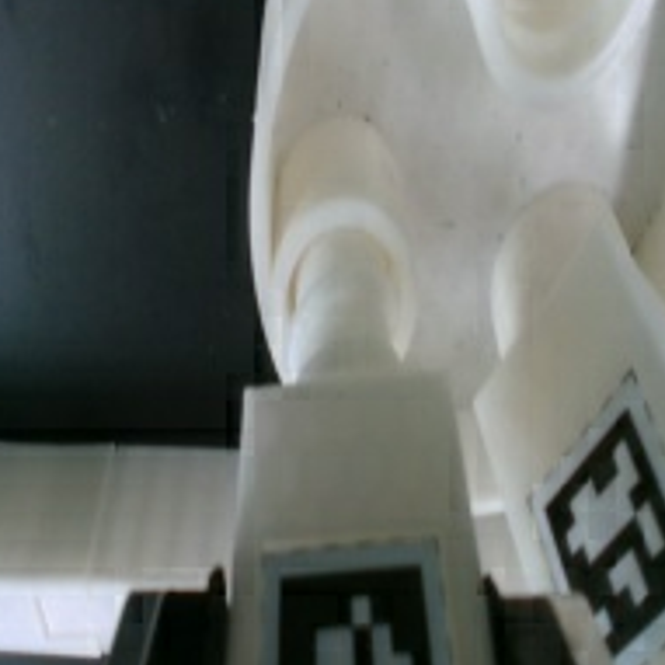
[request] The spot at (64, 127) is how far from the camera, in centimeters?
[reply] 13.7 cm
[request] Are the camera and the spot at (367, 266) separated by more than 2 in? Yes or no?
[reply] Yes
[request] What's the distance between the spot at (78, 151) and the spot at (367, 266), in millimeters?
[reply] 85 mm
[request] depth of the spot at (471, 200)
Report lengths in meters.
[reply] 0.139 m
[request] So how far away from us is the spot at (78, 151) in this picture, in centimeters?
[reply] 14.0 cm
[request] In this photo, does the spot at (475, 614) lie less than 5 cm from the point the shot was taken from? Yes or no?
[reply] No
